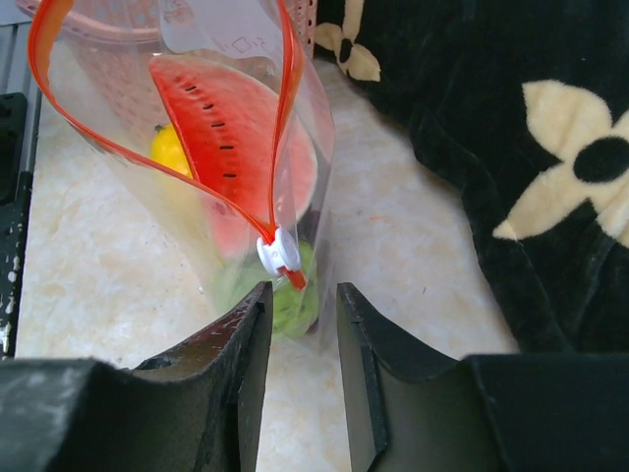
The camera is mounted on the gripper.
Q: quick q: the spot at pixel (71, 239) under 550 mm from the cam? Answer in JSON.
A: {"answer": true}
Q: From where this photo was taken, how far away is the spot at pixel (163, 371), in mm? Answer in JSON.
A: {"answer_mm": 70}
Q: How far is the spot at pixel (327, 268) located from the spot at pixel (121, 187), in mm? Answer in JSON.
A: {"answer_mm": 254}
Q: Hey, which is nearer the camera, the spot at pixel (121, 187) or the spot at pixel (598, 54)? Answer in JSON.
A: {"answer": "spot at pixel (598, 54)"}
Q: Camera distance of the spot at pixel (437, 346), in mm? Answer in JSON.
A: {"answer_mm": 327}
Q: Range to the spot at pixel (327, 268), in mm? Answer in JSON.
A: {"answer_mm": 370}
